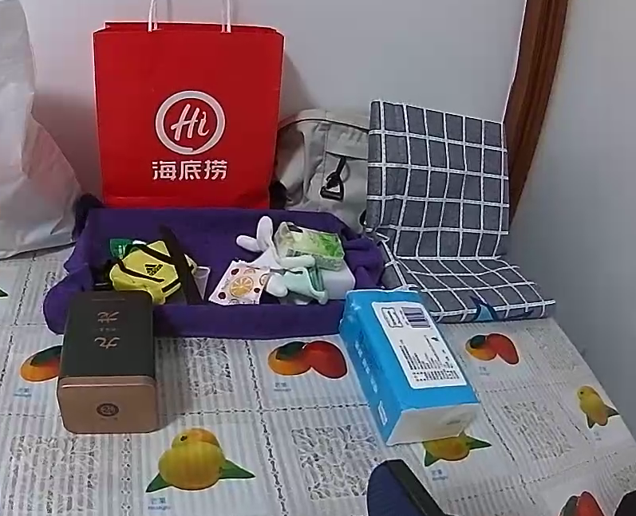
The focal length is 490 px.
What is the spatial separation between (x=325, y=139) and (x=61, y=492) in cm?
53.6

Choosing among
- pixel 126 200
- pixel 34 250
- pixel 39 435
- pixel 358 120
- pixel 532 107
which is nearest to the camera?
pixel 39 435

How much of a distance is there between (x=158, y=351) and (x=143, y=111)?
0.290 meters

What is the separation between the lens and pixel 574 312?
2.564ft

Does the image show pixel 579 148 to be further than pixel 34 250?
Yes

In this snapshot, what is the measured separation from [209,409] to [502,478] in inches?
11.43

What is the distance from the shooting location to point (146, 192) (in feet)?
1.986

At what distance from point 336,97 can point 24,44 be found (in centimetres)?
46.9

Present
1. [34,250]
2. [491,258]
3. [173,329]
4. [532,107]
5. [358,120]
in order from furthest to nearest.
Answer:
[532,107] > [491,258] > [358,120] > [34,250] > [173,329]

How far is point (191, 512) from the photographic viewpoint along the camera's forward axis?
1.059 ft

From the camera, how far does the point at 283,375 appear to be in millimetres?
470

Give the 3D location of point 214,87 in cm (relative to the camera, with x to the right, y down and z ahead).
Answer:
(-11.4, -20.8, 56.0)

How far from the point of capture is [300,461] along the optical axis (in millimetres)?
389

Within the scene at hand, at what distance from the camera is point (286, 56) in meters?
0.689

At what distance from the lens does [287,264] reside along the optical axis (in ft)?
1.769

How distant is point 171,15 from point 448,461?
24.85 inches

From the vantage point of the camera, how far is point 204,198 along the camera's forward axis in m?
0.636

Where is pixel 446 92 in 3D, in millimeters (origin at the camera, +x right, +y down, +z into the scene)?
(236, -287, 808)

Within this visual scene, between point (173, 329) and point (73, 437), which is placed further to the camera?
point (173, 329)

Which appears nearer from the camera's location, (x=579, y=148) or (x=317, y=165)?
(x=317, y=165)

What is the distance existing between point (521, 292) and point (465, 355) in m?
0.170

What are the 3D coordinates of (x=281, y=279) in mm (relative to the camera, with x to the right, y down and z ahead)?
(-40, 23, 530)

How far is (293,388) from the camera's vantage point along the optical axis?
0.460 meters
